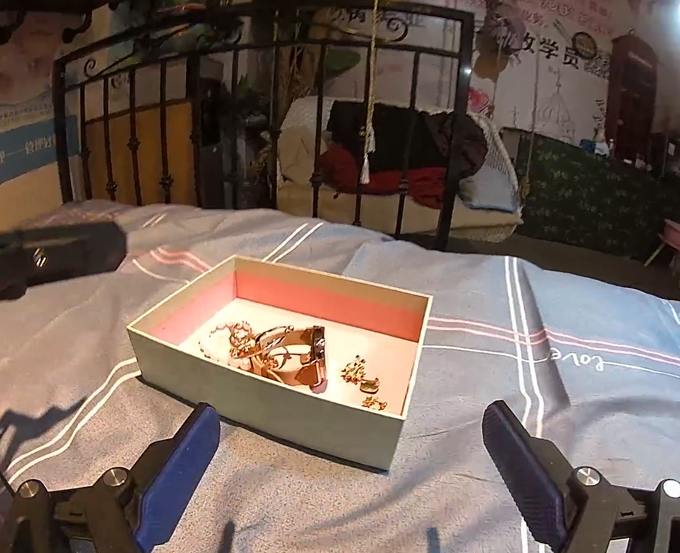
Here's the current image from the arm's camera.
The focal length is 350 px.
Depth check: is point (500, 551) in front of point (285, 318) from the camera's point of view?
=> Yes
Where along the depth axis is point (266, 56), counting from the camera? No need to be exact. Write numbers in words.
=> Two hundred one centimetres
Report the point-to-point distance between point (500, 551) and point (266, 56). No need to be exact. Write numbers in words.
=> Two hundred fifty-eight centimetres
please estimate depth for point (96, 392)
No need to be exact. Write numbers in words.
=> Twenty-one centimetres
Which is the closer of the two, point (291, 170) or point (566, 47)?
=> Point (291, 170)
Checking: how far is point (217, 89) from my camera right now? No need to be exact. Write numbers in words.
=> One hundred thirty-three centimetres
